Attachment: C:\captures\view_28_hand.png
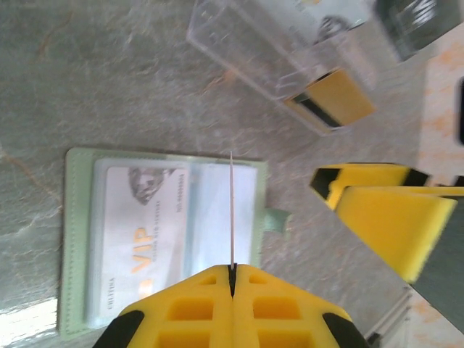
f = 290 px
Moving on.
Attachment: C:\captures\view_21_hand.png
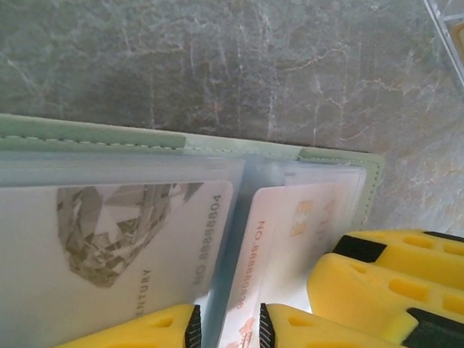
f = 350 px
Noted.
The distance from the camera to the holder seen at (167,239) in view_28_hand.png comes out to 18.3 centimetres.
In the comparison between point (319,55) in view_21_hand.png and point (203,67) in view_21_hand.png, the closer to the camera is point (203,67) in view_21_hand.png.
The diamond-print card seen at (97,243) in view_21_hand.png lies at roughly 6.4 centimetres from the camera.
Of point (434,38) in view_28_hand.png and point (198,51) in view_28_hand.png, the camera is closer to point (198,51) in view_28_hand.png.
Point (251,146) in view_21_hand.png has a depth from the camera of 10.0 centimetres.
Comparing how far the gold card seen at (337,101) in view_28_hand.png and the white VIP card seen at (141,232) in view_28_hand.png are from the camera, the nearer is the white VIP card.
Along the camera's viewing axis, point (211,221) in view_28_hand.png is 21.1 centimetres out.
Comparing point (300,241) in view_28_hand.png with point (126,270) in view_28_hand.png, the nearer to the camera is point (126,270) in view_28_hand.png.
